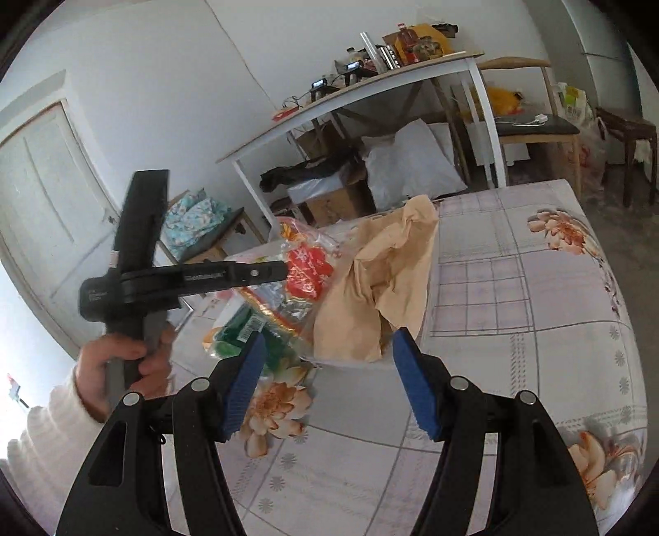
From where the camera is, is pixel <427, 258> the more distant one compared to pixel <169, 254>? -> no
Using depth, how far is pixel <117, 350> from pixel <369, 381> in inches? -> 8.1 inches
Which is closer to the camera if you compare pixel <207, 449> and pixel <117, 350>? -> pixel <207, 449>
Pixel <220, 137> is how far from the camera in inches? -> 65.6 inches
